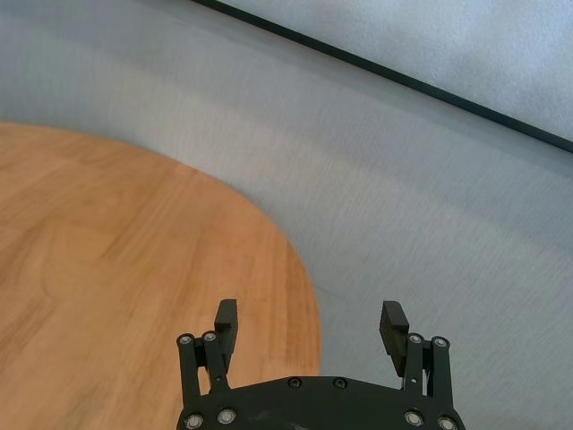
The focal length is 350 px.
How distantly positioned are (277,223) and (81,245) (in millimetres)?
311

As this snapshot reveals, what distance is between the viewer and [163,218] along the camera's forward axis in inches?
17.46

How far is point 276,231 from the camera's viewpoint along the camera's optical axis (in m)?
0.510

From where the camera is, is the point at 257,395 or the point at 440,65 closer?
the point at 257,395

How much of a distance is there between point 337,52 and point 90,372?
0.424m

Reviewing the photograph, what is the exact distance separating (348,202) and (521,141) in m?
0.241

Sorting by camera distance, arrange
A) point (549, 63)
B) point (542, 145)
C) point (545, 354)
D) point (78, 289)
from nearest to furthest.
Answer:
1. point (78, 289)
2. point (549, 63)
3. point (542, 145)
4. point (545, 354)

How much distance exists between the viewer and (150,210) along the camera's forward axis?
0.450m

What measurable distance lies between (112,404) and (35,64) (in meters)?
0.613

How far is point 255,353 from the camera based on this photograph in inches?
12.39

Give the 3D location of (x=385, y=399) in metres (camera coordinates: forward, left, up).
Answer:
(0.104, -0.029, -0.054)

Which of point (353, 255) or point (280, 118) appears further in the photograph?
point (353, 255)

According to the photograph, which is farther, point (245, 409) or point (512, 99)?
point (512, 99)

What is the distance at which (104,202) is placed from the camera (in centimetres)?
43.1

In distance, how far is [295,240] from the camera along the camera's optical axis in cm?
60.2

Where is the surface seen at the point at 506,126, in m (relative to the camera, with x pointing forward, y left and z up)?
(0.435, -0.273, 0.112)

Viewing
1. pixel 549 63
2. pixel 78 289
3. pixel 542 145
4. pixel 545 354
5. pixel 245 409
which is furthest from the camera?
pixel 545 354

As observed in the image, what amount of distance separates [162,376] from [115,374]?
0.108 ft

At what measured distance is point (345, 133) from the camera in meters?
0.510

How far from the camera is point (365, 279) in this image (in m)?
0.596

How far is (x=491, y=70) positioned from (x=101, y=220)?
1.603 feet

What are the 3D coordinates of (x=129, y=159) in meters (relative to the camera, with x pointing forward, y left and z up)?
(0.548, 0.245, 0.090)

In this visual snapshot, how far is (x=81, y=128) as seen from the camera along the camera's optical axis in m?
0.623
